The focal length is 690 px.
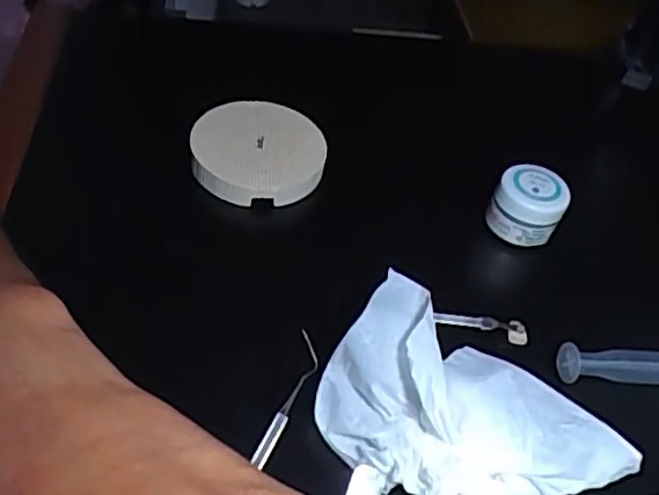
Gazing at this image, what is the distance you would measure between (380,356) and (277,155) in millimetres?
138

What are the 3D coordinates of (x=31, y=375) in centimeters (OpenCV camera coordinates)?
(-6.9, 3.0, 15.4)

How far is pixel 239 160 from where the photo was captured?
348mm

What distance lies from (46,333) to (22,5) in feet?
7.65

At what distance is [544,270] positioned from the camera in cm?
69.2

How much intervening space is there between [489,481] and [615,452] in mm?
43

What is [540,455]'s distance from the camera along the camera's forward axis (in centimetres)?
24.2

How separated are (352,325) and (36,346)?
0.12 meters

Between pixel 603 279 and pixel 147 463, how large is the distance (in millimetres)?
637

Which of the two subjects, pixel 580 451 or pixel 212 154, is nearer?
pixel 580 451

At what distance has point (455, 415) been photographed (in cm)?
25.5

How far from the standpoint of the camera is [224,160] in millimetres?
349

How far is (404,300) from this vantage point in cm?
26.4

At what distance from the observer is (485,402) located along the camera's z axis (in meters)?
0.25

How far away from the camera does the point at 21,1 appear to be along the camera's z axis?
2148 mm

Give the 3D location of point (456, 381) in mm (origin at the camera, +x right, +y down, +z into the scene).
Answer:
(47, 50, 261)

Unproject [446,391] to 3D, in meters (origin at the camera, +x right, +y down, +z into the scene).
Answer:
(0.043, 0.053, 0.259)

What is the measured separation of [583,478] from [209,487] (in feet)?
0.48

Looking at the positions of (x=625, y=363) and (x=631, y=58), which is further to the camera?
(x=631, y=58)

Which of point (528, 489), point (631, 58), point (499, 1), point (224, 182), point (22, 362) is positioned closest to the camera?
point (22, 362)

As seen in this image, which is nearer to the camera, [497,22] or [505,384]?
[505,384]

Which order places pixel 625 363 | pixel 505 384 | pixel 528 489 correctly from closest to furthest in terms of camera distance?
pixel 528 489 < pixel 505 384 < pixel 625 363

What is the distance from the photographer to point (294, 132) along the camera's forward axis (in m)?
0.36
